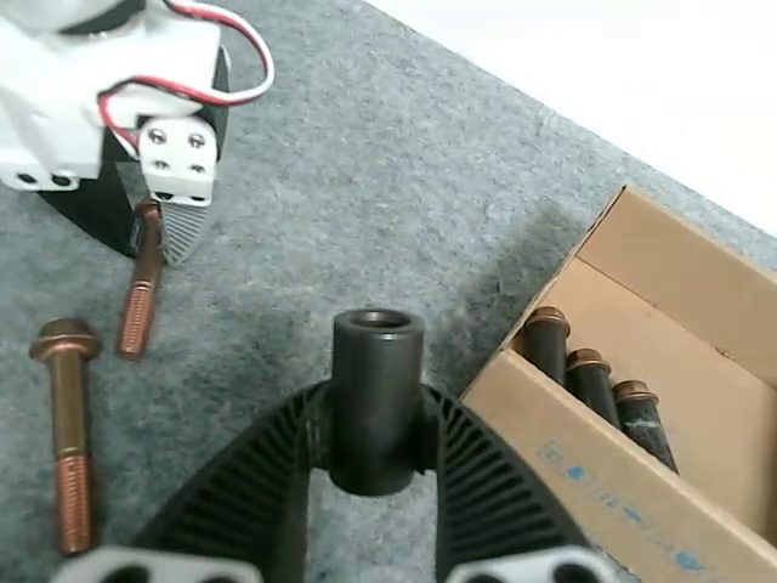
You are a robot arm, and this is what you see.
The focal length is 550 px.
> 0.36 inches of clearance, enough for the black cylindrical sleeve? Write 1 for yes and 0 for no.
0
